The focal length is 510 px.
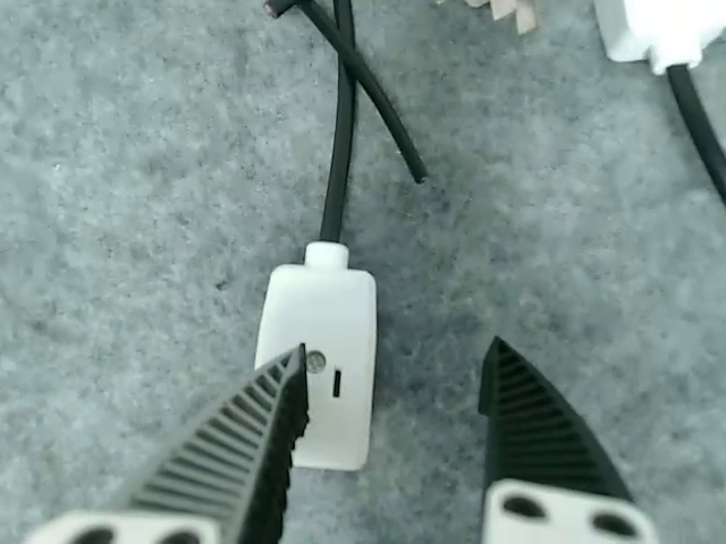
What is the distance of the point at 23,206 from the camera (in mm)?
133

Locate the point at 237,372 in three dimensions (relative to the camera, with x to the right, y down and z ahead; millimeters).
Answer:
(-29, 27, 133)

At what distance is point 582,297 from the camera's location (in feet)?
0.44

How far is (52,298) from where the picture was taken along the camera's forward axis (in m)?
0.13

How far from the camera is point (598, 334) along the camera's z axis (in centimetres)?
13.4

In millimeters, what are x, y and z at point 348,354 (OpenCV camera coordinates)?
(-1, 20, 121)

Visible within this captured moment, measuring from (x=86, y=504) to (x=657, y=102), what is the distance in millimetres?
178

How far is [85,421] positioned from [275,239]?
0.222 ft

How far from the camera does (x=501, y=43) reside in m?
0.13

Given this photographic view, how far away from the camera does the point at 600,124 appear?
132 mm

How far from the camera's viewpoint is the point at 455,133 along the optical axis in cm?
13.2

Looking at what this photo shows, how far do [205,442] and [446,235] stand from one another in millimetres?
77

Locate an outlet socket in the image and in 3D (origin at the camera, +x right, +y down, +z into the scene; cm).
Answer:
(323, 322), at (-0.6, 1.3, 12.1)

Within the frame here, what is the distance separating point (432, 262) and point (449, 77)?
4.7 cm

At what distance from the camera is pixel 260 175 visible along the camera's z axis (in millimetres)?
134
